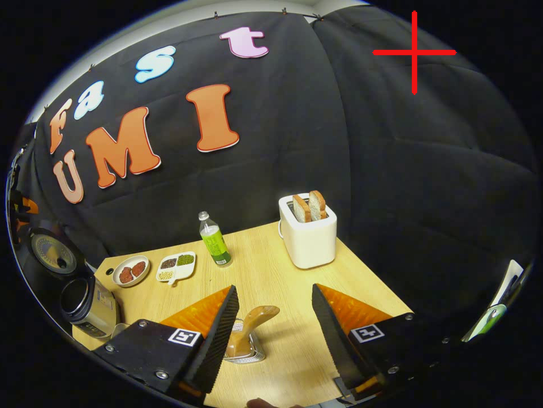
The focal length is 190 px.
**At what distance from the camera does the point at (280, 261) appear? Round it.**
Around 51 centimetres.

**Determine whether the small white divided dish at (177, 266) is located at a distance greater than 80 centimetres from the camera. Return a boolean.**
false

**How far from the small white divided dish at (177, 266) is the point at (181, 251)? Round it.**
My estimate is 13 centimetres.

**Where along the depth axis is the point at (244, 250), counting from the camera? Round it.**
Depth: 60 centimetres.

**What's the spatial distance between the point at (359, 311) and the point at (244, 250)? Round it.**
I get 55 centimetres.

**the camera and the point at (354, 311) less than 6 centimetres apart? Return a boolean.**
false

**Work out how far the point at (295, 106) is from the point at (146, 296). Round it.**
Just about 95 centimetres.

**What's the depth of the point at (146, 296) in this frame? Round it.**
41 centimetres.

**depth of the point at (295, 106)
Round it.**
Depth: 62 centimetres.

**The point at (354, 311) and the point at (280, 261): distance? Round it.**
It comes to 44 centimetres.

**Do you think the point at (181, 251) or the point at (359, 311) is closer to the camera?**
The point at (359, 311), by the look of it.

